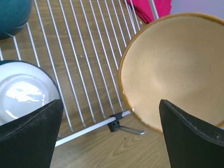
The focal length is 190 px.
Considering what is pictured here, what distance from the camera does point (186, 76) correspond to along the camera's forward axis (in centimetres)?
18.7

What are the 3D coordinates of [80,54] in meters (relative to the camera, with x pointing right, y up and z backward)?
(-0.066, 0.063, -0.397)

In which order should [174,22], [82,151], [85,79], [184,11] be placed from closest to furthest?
[174,22], [82,151], [85,79], [184,11]

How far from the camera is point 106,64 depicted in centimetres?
43.7

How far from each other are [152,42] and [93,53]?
10.46 inches

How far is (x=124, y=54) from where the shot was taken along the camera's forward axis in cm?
16.9

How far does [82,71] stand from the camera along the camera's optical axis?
391mm

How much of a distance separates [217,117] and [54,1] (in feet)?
1.201

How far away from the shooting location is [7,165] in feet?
0.260

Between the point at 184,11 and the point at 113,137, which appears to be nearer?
the point at 113,137

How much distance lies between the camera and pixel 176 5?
74.3cm

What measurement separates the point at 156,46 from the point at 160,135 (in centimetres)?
39.0

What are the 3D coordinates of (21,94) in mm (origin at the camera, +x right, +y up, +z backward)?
(-96, -12, -201)

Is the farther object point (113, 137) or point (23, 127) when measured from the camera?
point (113, 137)

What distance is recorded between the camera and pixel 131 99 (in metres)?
0.183

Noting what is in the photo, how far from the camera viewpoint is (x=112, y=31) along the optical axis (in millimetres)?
478

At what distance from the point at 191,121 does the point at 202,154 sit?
0.025 meters
